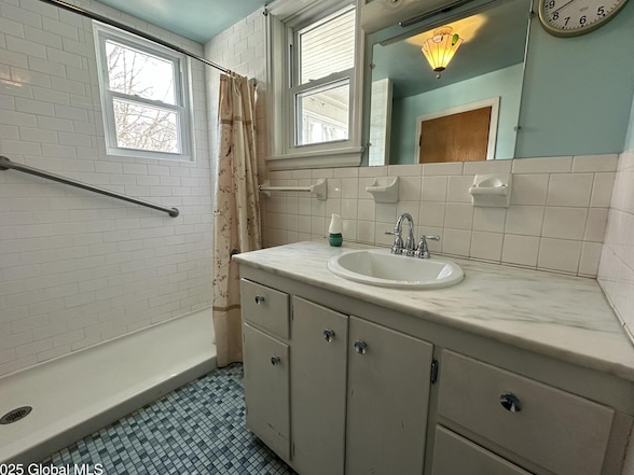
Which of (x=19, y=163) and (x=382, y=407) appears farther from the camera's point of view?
(x=19, y=163)

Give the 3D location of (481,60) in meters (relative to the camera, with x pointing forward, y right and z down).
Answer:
(1.02, 0.65, -0.70)

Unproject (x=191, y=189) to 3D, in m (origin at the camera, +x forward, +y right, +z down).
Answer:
(2.27, -1.05, -0.41)

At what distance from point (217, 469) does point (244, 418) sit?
266mm

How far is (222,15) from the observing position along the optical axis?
5.93 ft

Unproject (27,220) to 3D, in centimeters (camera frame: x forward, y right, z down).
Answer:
(160, -168, -10)

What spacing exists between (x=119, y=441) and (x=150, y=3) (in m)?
2.47

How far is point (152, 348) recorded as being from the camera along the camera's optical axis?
1.92m

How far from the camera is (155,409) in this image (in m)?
1.47

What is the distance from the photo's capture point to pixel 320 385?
3.05 ft

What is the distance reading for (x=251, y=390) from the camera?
122cm

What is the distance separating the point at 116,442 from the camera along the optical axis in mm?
1277

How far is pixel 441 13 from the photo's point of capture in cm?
107

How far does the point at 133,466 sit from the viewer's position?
117 cm

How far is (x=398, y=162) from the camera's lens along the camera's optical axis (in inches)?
49.3

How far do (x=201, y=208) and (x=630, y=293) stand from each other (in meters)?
2.49

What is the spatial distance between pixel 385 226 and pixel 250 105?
3.87 feet

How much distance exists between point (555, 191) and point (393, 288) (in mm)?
689

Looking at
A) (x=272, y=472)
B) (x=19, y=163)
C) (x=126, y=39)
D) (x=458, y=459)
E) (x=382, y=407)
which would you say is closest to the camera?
(x=458, y=459)

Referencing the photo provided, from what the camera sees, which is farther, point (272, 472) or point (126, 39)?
point (126, 39)

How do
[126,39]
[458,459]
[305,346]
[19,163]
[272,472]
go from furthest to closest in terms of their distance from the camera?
1. [126,39]
2. [19,163]
3. [272,472]
4. [305,346]
5. [458,459]

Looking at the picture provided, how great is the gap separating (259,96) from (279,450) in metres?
2.00

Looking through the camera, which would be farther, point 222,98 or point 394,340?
point 222,98
